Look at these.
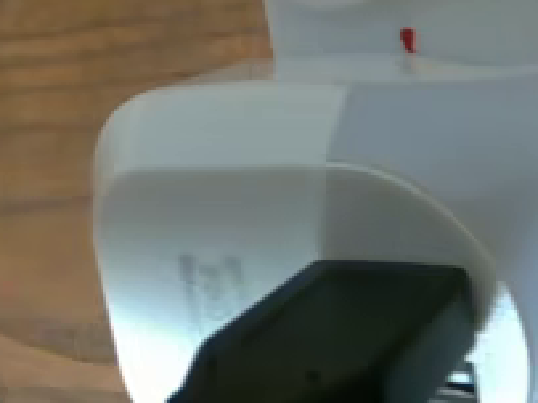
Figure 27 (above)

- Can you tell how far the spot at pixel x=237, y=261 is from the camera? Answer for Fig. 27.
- Relative to the camera, the spot at pixel x=237, y=261 sits at a depth of 9.3 centimeters.
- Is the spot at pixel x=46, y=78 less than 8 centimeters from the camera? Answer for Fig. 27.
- no
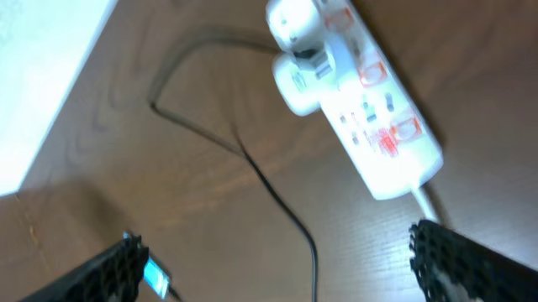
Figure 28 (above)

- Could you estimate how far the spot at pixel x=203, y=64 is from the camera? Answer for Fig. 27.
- Relative to the camera, the spot at pixel x=203, y=64 sits at a depth of 16.1 centimeters.
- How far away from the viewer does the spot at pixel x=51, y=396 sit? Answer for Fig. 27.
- The spot at pixel x=51, y=396 has a depth from the camera of 21.7 centimeters.
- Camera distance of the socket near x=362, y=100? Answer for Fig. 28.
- The socket near x=362, y=100 sits 23.0 centimeters from the camera.
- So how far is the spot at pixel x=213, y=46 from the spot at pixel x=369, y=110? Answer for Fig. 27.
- The 3D distance between the spot at pixel x=213, y=46 and the spot at pixel x=369, y=110 comes to 7.7 centimeters.
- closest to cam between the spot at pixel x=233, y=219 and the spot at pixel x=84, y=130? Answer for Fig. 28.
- Looking at the spot at pixel x=233, y=219 and the spot at pixel x=84, y=130, the camera sits closer to the spot at pixel x=233, y=219.
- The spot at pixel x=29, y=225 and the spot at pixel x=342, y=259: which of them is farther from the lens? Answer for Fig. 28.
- Checking the spot at pixel x=29, y=225 against the spot at pixel x=342, y=259, the farther from the camera turns out to be the spot at pixel x=29, y=225.
